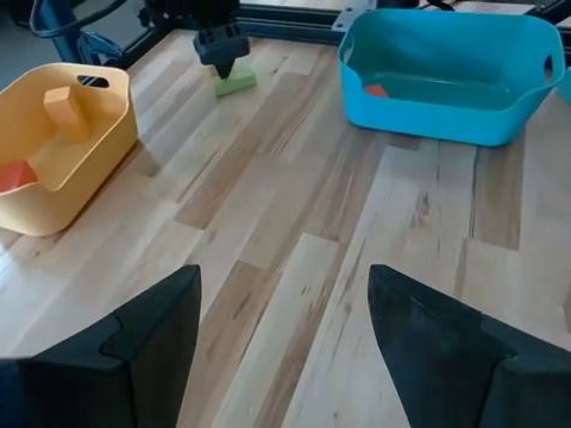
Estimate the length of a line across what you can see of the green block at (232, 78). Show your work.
Actual size ≈ 5.6 cm
Edge pixels: (214, 84), (254, 73)
Size in the image = √((254 - 214)² + (84 - 73)²) = 41 px
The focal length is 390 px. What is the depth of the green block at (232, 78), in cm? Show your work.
Distance from the camera = focal length × actual size / size in the image = 390 × 5.6 / 41 = 53.3 cm
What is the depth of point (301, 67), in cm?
54.6
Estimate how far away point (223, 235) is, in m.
0.366
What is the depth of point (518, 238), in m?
0.328
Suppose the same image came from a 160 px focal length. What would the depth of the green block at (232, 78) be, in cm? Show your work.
Distance from the camera = focal length × actual size / size in the image = 160 × 5.6 / 41 = 21.9 cm
